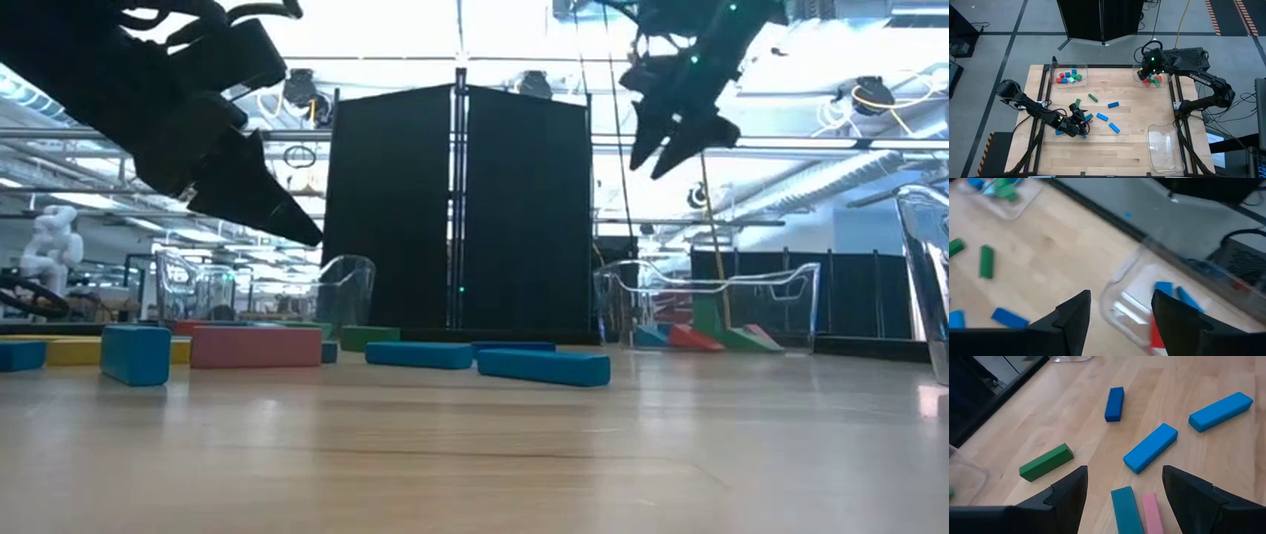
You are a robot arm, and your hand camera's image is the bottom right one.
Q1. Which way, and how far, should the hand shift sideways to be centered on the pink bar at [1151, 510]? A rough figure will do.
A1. Right by 3 cm.

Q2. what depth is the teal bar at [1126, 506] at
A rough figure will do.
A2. 17 cm.

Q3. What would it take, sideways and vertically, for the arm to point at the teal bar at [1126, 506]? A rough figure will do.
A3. Right by 1 cm, down by 6 cm.

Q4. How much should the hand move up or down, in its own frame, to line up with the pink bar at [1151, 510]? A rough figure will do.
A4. Down by 5 cm.

